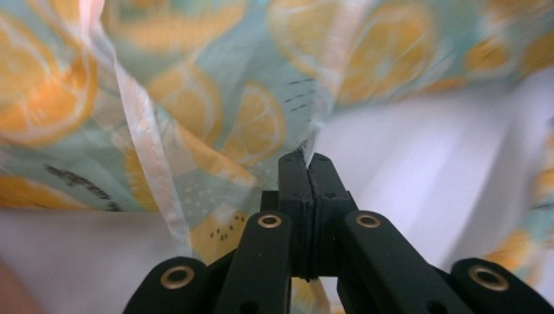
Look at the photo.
### Tell me the distance from the viewpoint to the pale ribbon at (153, 172). (in cm) No need to be exact.
Roughly 11 cm

### How much distance separates the camera from the spot at (3, 192) (cm)? No need to be exact.
Roughly 11 cm

### distance from camera to the spot at (143, 247) (cm)? No need to be exact.
Roughly 10 cm

